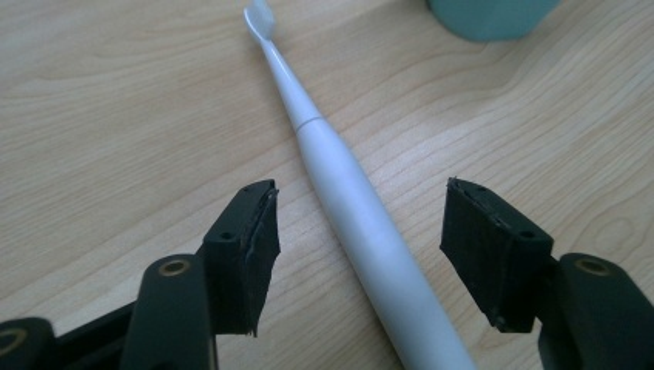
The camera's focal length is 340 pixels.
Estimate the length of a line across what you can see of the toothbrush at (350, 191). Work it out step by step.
True size ≈ 2.4 cm
Edge pixels: (323, 207), (368, 182)
Apparent size = sqrt((368 - 323)^2 + (207 - 182)^2) = 51 px
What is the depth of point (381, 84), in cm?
18.5
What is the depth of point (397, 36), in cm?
19.6
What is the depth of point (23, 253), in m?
0.151
